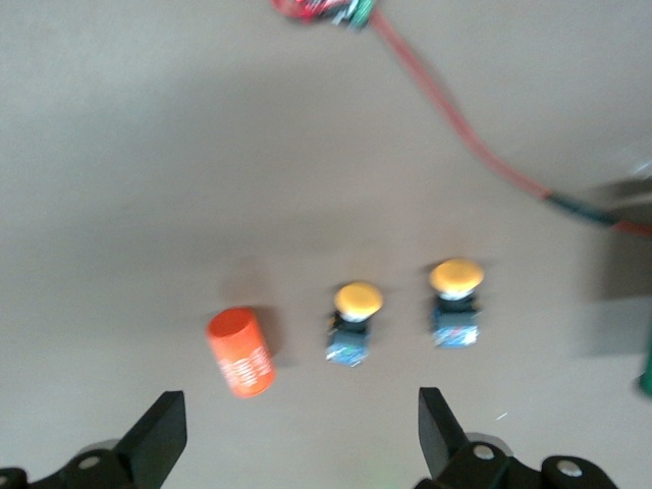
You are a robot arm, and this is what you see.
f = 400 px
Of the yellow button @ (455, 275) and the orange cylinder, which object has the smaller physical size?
The yellow button.

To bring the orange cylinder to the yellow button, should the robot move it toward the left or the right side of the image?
Right.

